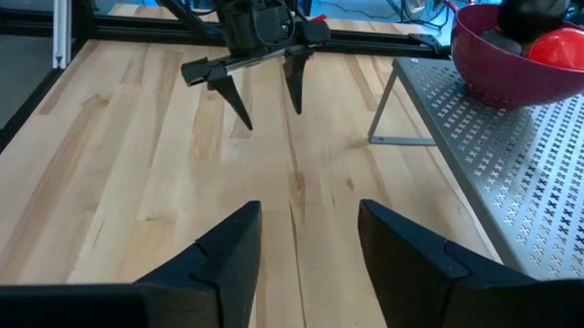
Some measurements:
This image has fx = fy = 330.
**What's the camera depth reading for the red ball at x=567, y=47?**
The depth of the red ball at x=567, y=47 is 29.2 cm.

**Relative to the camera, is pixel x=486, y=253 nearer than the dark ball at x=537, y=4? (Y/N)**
N.

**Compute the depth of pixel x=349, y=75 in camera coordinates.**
The z-distance from the camera to pixel x=349, y=75 is 65.2 cm.

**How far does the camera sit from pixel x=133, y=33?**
Pixel x=133, y=33 appears at a camera distance of 64.6 cm.

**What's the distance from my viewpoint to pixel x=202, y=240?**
The camera is separated from pixel x=202, y=240 by 7.5 cm.

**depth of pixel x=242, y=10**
Seen from the camera, pixel x=242, y=10 lies at a depth of 35.1 cm.

